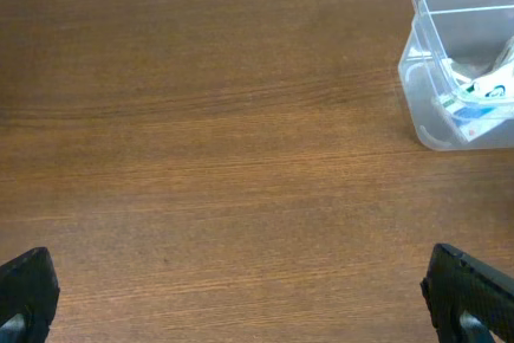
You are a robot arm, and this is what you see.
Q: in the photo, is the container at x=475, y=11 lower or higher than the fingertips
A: higher
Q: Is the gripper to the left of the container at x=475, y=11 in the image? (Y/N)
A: Y
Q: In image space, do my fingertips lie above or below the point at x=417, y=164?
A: below
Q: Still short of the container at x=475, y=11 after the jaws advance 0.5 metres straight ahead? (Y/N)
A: N
